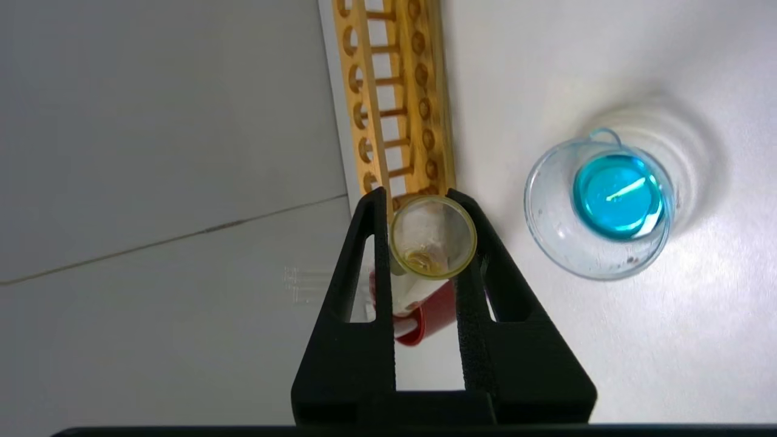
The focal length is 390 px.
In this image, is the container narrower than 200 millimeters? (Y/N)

Y

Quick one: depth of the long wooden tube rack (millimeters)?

It's roughly 394 millimeters from the lens.

